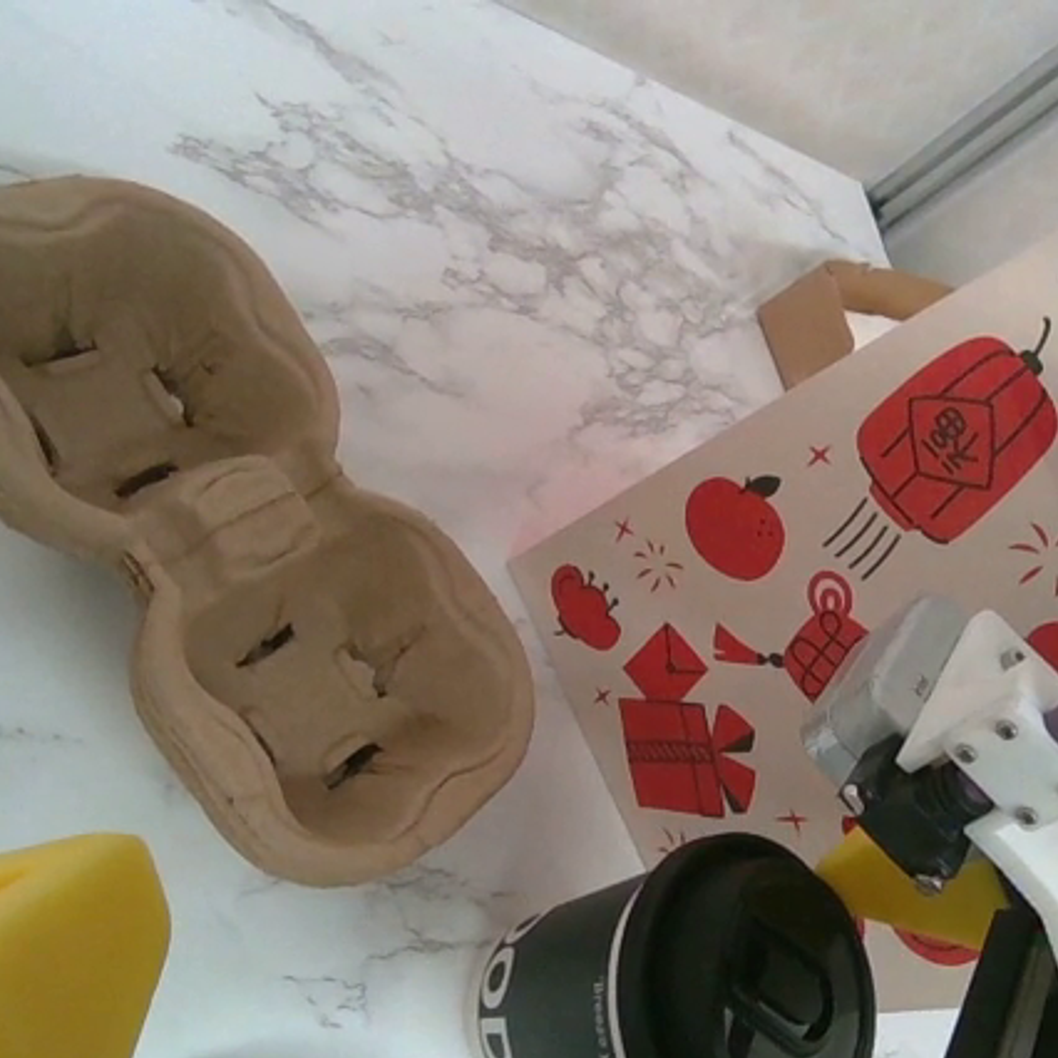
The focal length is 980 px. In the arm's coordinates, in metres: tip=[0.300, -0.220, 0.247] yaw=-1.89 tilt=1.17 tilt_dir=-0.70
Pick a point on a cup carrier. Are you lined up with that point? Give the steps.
Cup carrier: pixel (224, 572)
Going straight down, the gripper lands at: (55, 1031)
Offset right in the picture ≈ -0.003 m
Offset up in the picture ≈ 0.113 m
Picture right, in the arm's axes = (cos(yaw), sin(yaw)) = (cos(-1.89), sin(-1.89)) = (-0.314, -0.949)
Picture up, in the arm's axes = (-sin(yaw), cos(yaw)) = (0.949, -0.314)
Move = offset right × picture right + offset up × picture up = -0.003 × (-0.314, -0.949) + 0.113 × (0.949, -0.314) = (0.108, -0.033) m
Target = tip + move = (0.300, -0.220) + (0.108, -0.033) = (0.408, -0.253) m
Length of the move = √(0.108² + (-0.033)²) = 0.113 m
Lined up (within 0.02 m)? 0.113 ≥ 0.02, so no
